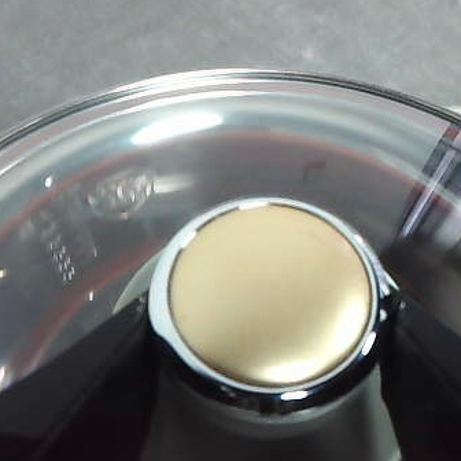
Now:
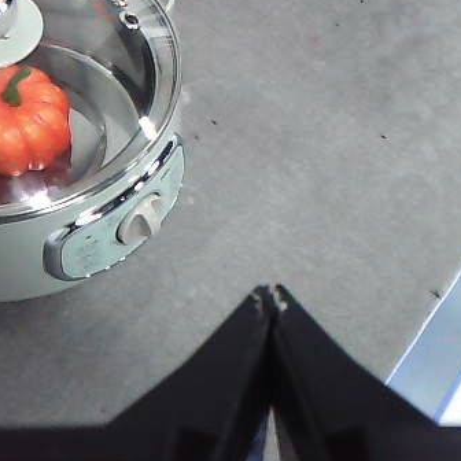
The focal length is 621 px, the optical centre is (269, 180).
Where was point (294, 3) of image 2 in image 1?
out of view
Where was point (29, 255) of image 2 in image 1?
out of view
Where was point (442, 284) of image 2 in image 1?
out of view
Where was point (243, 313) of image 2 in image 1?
on the gripper
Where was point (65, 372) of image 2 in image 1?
out of view
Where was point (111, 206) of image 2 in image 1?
out of view
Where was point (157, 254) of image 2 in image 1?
out of view
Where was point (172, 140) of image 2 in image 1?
out of view
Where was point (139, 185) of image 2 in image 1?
out of view
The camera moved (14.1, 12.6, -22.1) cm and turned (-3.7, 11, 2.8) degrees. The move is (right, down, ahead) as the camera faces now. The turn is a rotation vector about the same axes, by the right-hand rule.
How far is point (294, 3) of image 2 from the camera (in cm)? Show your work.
Match in image 1: out of view, so can't triangulate
Depth ≈ 67.9 cm
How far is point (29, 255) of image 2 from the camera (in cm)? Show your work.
Match in image 1: out of view, so can't triangulate
Depth ≈ 38.9 cm
